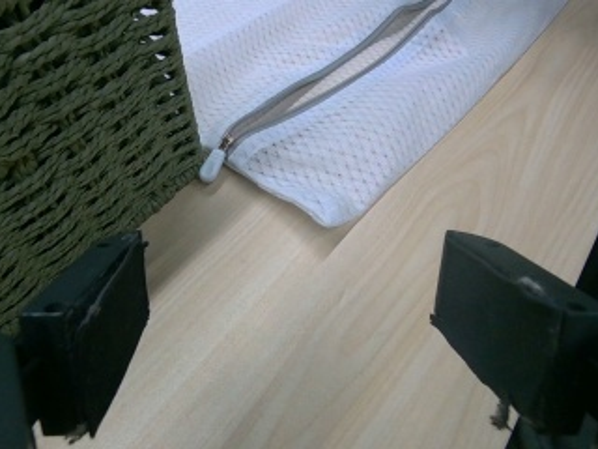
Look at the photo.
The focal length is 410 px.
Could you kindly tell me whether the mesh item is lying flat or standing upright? Lying flat
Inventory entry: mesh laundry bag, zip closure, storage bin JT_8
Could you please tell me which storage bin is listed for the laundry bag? JT_8
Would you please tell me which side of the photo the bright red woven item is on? The woven item is on the left, but it is dark green rather than bright red.
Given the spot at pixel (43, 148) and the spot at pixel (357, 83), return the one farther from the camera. The spot at pixel (357, 83), it's more distant.
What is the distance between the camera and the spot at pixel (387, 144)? 9.7 in from the camera.
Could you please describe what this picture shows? A dark green woven item and a white mesh bag with a grey zip are on a pale wood-grain surface, with two dark gripper fingers at the sides.
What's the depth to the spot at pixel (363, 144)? That's 9.7 in.
